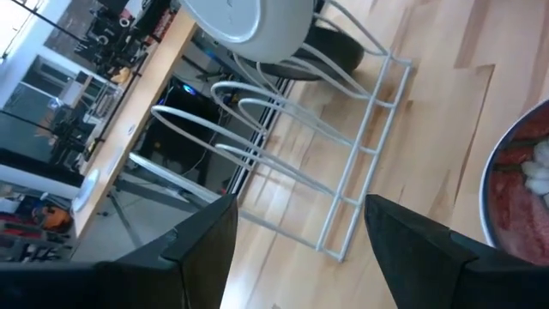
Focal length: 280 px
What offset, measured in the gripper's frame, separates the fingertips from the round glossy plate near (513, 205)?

Right by 18.7 cm / down by 6.1 cm / forward by 10.6 cm.

